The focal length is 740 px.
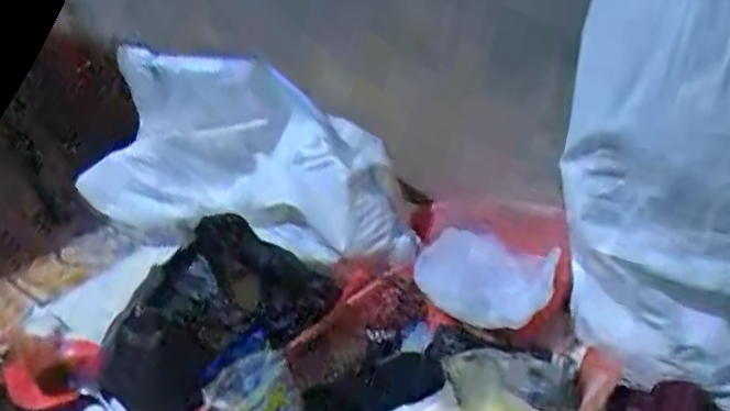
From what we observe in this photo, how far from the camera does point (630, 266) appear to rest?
0.800 metres

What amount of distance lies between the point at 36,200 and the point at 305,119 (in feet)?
2.057

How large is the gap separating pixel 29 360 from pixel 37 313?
5.59 inches

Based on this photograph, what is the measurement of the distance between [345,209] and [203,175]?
0.303 m

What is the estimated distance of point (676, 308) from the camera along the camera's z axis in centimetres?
80.4

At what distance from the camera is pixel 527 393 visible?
86.0 centimetres

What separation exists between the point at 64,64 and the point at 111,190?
0.918 ft

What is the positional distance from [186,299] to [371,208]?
0.965 feet

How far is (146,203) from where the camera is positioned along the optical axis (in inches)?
51.31

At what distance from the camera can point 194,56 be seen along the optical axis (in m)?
1.302

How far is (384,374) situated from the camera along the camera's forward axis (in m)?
0.922

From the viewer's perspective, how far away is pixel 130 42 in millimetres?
1325

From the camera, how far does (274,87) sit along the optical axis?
1.241 meters

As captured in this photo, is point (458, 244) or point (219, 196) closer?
point (458, 244)

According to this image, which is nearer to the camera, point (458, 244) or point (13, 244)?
point (458, 244)

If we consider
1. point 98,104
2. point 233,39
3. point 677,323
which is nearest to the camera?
point 677,323

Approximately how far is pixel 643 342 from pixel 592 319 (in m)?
0.074

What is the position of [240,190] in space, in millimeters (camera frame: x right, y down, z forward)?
(-217, -26, 1282)

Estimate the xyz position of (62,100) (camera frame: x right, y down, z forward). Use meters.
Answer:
(-0.586, -0.203, 1.423)

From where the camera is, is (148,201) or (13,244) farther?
(13,244)

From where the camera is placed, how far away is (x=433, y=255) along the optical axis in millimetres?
1127

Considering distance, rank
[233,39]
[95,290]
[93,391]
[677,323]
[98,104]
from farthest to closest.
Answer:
[95,290] → [98,104] → [233,39] → [93,391] → [677,323]

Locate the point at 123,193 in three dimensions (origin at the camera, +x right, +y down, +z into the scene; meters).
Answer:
(-0.433, -0.021, 1.319)
